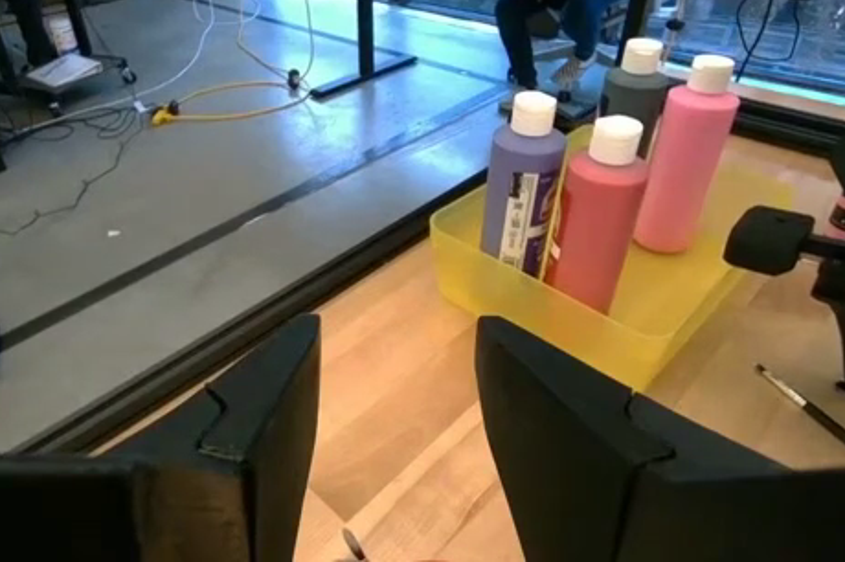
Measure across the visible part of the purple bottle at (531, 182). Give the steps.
Physical span ≈ 4.4 cm
Endpoints: (490, 175), (555, 187)
Span in the image = √((555 - 490)² + (187 - 175)²) = 66 px
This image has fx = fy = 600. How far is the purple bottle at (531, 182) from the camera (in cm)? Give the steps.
Depth = focal length × physical span / span in the image = 600 × 4.4 / 66 = 40.0 cm
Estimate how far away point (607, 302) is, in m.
0.407
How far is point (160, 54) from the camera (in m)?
3.653
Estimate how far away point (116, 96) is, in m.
3.123
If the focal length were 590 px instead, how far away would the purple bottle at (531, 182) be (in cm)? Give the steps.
Depth = focal length × physical span / span in the image = 590 × 4.4 / 66 = 39.3 cm
